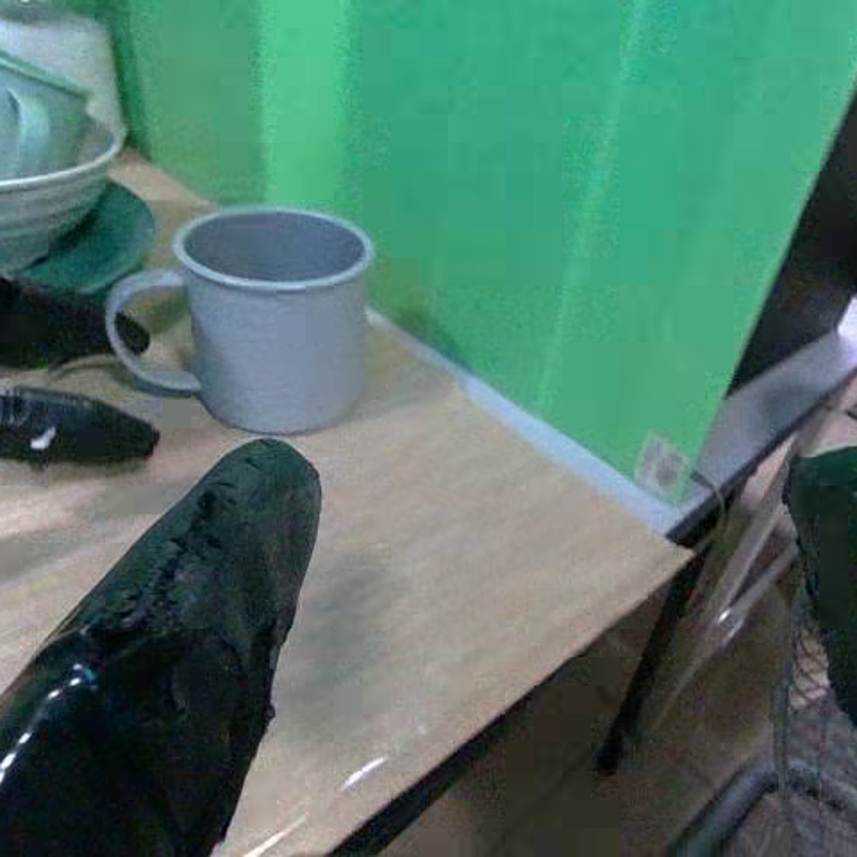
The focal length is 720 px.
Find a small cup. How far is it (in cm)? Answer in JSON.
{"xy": [274, 382], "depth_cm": 30.5}
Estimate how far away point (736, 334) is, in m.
0.28
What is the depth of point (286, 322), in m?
0.29
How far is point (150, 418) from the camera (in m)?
0.31
